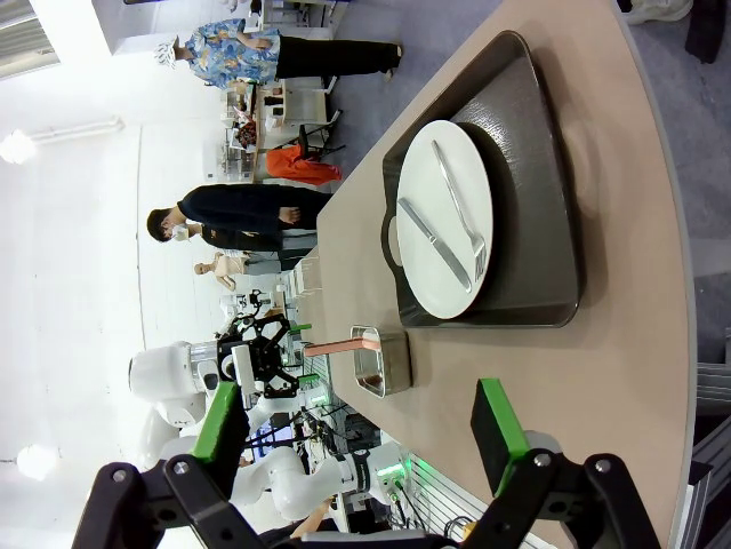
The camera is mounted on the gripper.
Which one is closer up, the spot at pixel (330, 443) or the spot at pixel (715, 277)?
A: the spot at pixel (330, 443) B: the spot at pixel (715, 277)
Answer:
B
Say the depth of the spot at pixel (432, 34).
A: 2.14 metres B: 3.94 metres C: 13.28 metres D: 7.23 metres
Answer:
A
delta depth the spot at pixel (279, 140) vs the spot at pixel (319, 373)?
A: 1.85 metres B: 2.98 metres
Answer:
A
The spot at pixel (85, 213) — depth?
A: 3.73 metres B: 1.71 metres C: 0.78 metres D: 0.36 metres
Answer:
A
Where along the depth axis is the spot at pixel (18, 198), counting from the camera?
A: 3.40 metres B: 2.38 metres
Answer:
A
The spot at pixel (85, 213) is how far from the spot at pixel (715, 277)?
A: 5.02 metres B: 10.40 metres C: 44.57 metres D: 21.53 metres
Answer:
A
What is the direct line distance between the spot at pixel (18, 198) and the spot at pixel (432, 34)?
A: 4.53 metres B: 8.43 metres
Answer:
A
